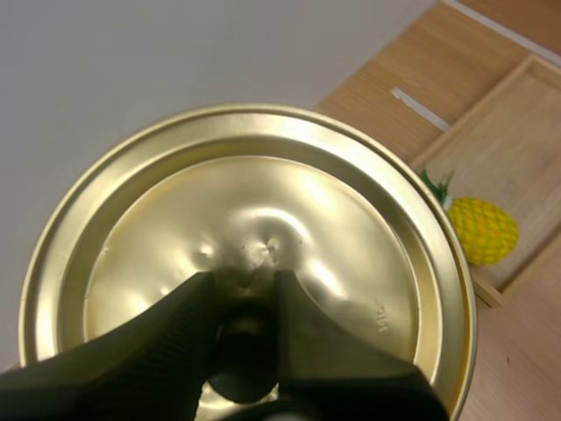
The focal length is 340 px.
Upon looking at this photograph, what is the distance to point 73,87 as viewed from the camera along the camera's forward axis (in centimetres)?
21.6

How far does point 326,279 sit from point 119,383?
8.7 centimetres

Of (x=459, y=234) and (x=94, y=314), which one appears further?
(x=459, y=234)

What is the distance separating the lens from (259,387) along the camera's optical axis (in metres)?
0.107

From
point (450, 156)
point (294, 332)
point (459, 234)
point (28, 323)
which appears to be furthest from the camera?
point (450, 156)

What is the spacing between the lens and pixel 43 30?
185 mm

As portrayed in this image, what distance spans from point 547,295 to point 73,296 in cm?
40.2

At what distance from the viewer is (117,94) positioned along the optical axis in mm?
241

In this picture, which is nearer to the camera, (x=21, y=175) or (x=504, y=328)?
(x=21, y=175)

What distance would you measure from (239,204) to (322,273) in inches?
1.66

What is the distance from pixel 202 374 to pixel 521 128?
43.3 centimetres

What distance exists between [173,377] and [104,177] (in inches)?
3.06

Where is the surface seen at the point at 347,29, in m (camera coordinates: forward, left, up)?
(0.378, -0.068, 0.201)

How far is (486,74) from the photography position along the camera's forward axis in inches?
16.77

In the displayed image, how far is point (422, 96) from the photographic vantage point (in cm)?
43.0

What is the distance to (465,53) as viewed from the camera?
44.1 cm

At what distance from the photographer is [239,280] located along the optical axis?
0.132m

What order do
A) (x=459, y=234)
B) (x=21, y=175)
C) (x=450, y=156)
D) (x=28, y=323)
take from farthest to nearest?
1. (x=450, y=156)
2. (x=459, y=234)
3. (x=21, y=175)
4. (x=28, y=323)

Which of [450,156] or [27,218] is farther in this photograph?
[450,156]

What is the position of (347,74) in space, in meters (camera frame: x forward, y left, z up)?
(0.448, -0.080, 0.178)

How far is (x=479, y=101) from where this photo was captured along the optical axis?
41.6 centimetres

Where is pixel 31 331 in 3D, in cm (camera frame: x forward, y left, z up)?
(12.3, 9.3, -4.4)

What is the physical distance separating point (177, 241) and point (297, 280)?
1.96 inches
